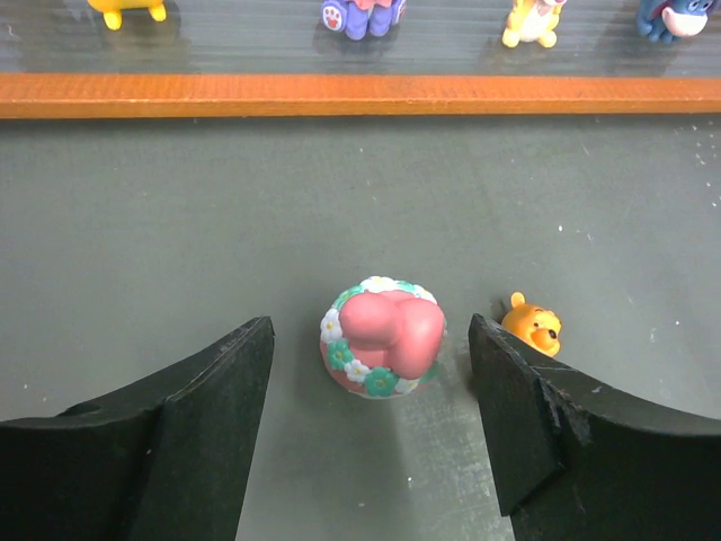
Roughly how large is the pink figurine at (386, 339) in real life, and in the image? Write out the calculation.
Real size ≈ 3.9 cm
Endpoints: (320, 325), (438, 350)
Size in the image = √((438 − 320)² + (350 − 325)²) = 121 px
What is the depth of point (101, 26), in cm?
21.2
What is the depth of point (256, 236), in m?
0.199
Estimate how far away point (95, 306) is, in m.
0.179
